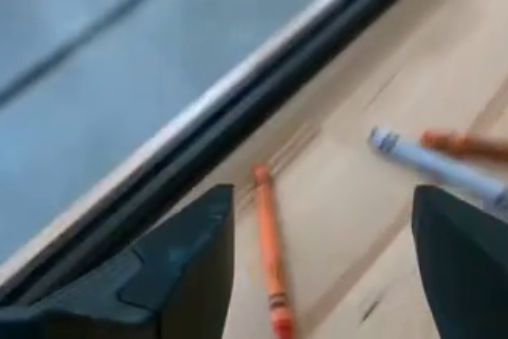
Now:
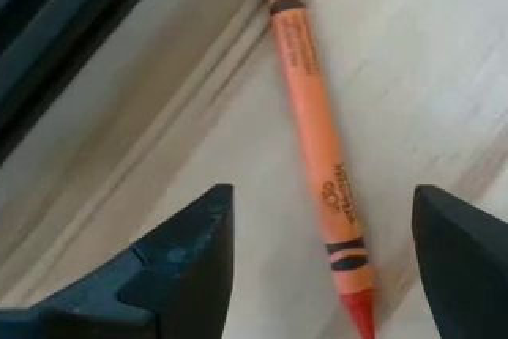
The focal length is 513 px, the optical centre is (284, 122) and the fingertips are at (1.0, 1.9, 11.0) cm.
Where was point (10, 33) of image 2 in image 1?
[139, 186]
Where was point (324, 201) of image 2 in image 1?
[269, 272]
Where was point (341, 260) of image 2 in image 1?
[276, 303]
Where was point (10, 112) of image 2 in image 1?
[130, 224]
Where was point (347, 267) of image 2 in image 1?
[279, 306]
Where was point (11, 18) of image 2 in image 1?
[141, 181]
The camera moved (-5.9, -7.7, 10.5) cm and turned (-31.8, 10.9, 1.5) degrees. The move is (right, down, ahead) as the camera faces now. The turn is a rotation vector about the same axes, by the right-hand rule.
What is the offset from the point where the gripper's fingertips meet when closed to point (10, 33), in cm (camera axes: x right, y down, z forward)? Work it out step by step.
Same point in image 1: (139, 186)
Lens distortion: small
Without the rotation = (139, 186) rotated by (31.8, -10.9, -1.5) degrees = (2, -116)
Shift in y = -116 - 33 = -149 px
Pixels from centre = -116 - 122 = -238 px
Depth = (focal length * move down - pixels from centre * move ahead) / shift = (513 * (-7.7) - (-238) * 10.5) / (-149) = (-3950.1 - (-2499)) / (-149) = -1451.1 / (-149) = 9.7 cm
Right of the camera = (x - centre x) * depth / focal length = (10 - 284) * 9.7 / 513 = -5.2 cm
Down from the camera = (y - centre y) * depth / focal length = (33 - 122) * 9.7 / 513 = -1.7 cm
Offset = (right, down, depth) - fingertips = (-5.2, -1.7, 9.7) - (1.0, 1.9, 11.0) = (-6.2, -3.6, -1.3) cm
Would closing now pinch that exact spot? no
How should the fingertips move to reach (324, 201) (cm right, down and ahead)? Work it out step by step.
Same point in image 1: (269, 272)
Lens distortion: small
Without the rotation = (269, 272) rotated by (31.8, -10.9, -1.5) degrees = (167, -19)
Shift in y = -19 - 201 = -220 px
Pixels from centre = -19 - 122 = -141 px
Depth = (focal length * move down - pixels from centre * move ahead) / shift = (513 * (-7.7) - (-141) * 10.5) / (-220) = (-3950.1 - (-1480.5)) / (-220) = -2469.6 / (-220) = 11.2 cm
Right of the camera = (x - centre x) * depth / focal length = (324 - 284) * 11.2 / 513 = 0.9 cm
Down from the camera = (y - centre y) * depth / focal length = (201 - 122) * 11.2 / 513 = 1.7 cm
Offset = (right, down, depth) - fingertips = (0.9, 1.7, 11.2) - (1.0, 1.9, 11.0) = (-0.1, -0.2, 0.2) cm
Would closing now pinch that exact spot? yes
